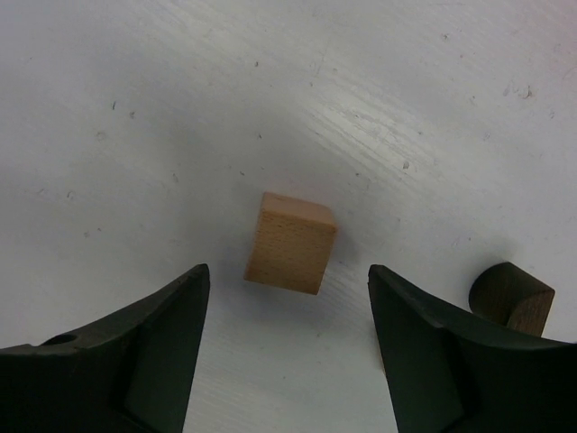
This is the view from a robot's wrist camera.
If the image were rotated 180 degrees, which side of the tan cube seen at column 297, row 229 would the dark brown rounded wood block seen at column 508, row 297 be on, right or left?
Left.

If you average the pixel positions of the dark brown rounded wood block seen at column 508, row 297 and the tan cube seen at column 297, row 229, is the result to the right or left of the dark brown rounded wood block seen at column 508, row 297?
Left.

